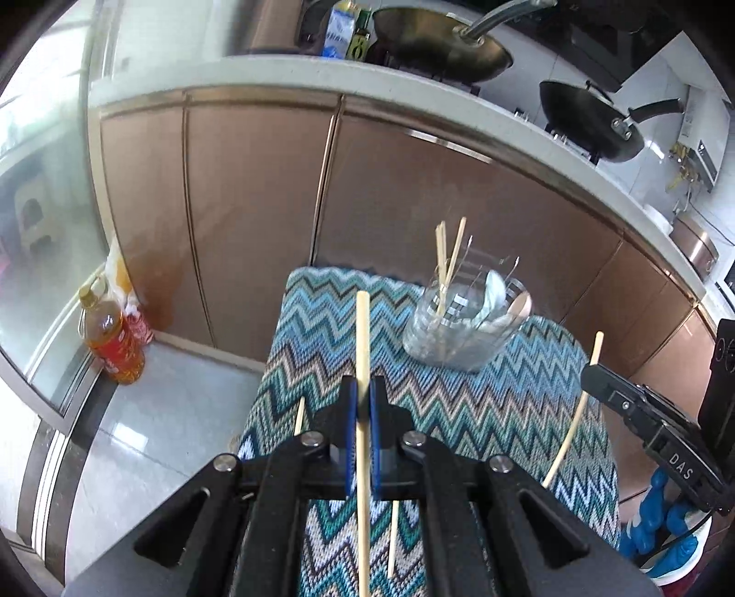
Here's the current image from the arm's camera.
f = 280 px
[request] Find the depth of pixel (580, 273). In cm, please.
[reply] 44.8
[request] checking depth order, pixel (456, 339) or pixel (469, 239) nearer the camera?
[reply] pixel (456, 339)
[request] Taking pixel (434, 475) as the reference, how far behind it is pixel (247, 246) in depth (cm)?
[reply] 42.7
[request] Report the depth value at pixel (453, 356). In cm, please.
[reply] 37.0
[request] From the camera's point of view, is pixel (554, 174) more than 70 cm away? Answer yes or no.
[reply] No.
[request] Work out how far pixel (456, 339) is from pixel (453, 356). In cm, please.
[reply] 3.9
